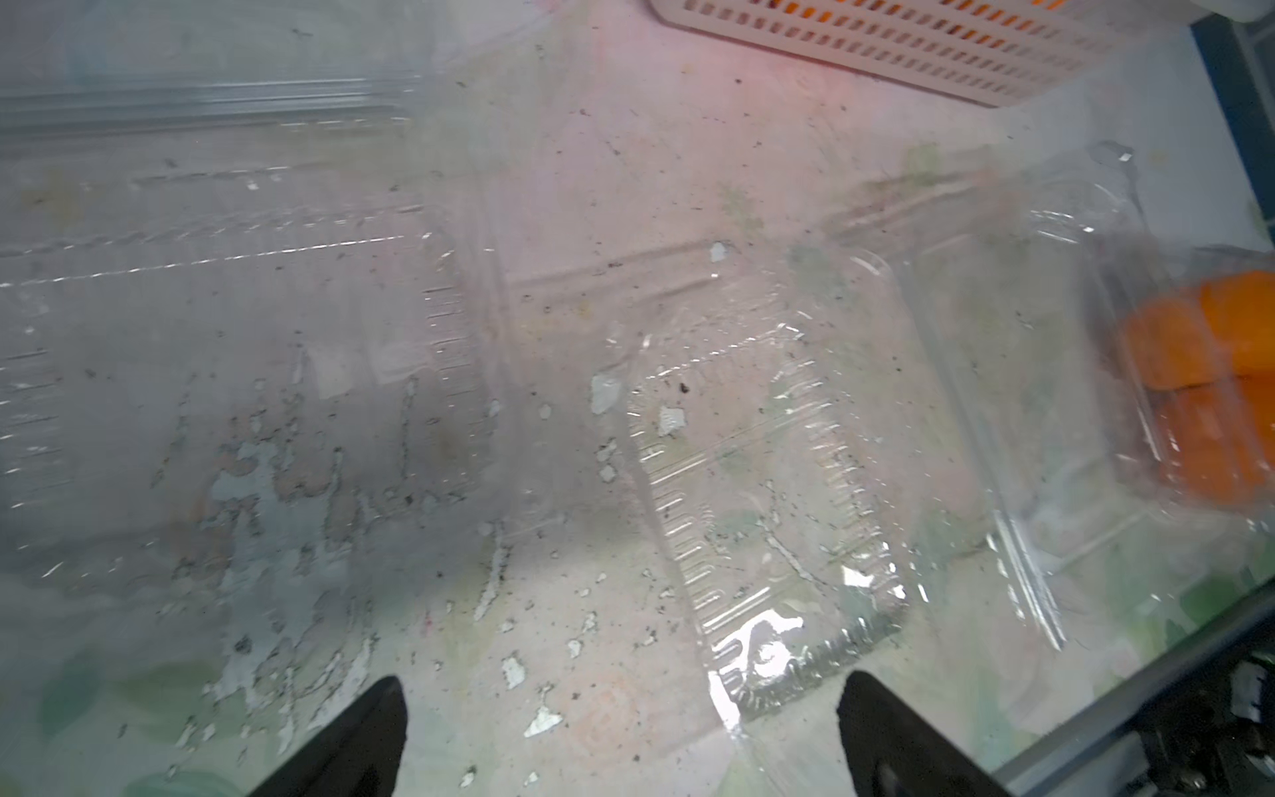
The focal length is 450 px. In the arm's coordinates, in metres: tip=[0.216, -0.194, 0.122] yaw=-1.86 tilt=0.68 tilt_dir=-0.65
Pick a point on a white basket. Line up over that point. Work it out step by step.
White basket: at (989, 54)
Where the gripper would land: (556, 585)
Gap right in the picture ≈ 0.256 m
Gap up in the picture ≈ 0.289 m
Picture right, in the arm's axes = (cos(yaw), sin(yaw)) = (cos(-1.86), sin(-1.86)) = (-0.285, -0.958)
Picture up, in the arm's axes = (-sin(yaw), cos(yaw)) = (0.958, -0.285)
Move = gap right × picture right + gap up × picture up = 0.256 × (-0.285, -0.958) + 0.289 × (0.958, -0.285) = (0.204, -0.328) m
Goal = tip + move = (0.216, -0.194) + (0.204, -0.328) = (0.420, -0.522) m
Length of the move = √(0.204² + (-0.328)²) = 0.386 m
Lined up before moving (within 0.02 m)? 0.386 ≥ 0.02, so no
